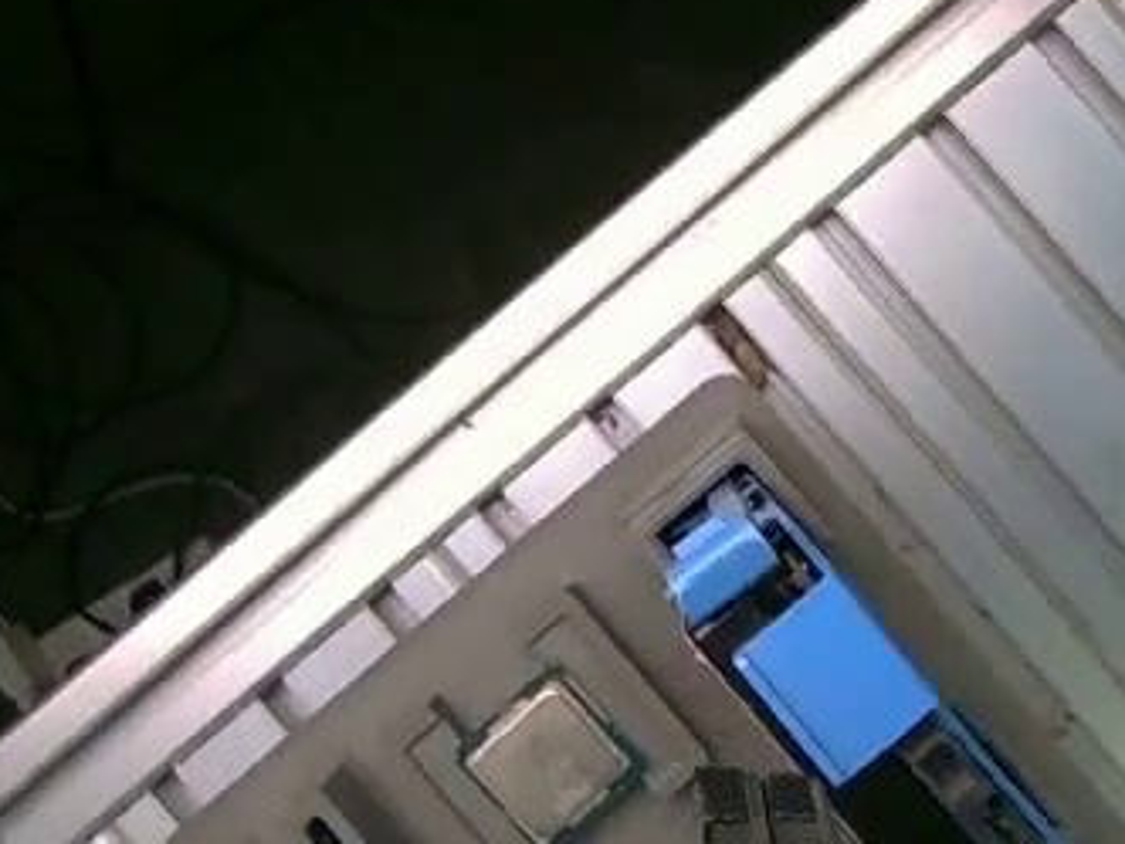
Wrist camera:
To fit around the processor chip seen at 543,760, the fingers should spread 3.4 cm.
